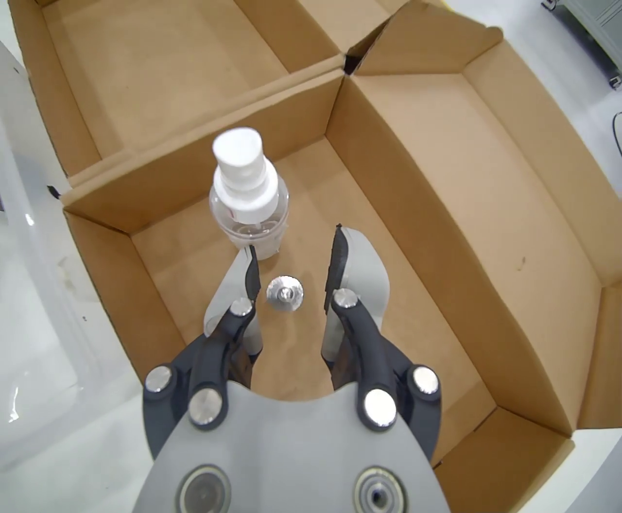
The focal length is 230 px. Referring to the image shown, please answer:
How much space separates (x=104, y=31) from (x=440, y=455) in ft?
1.76

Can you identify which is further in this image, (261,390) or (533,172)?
(533,172)

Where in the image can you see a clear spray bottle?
(247, 194)

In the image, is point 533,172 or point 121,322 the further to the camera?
point 533,172

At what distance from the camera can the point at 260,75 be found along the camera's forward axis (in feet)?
0.77

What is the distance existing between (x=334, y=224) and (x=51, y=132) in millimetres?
214

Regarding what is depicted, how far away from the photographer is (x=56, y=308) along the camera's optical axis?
18.1cm

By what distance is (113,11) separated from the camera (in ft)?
0.76

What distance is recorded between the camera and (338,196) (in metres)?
0.22

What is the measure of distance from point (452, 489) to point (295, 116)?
318 millimetres

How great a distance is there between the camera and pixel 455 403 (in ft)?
0.65

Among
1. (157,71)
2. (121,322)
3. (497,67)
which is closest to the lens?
(121,322)

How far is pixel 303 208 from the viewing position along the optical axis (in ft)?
0.70

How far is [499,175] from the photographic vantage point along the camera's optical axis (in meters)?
0.20

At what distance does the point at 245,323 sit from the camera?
0.08m

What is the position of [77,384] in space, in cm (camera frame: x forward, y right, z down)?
(17.3, -18.1, 11.2)

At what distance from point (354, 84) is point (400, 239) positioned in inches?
5.22

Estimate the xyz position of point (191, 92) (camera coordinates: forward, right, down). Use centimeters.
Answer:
(22.2, -10.9, -15.1)
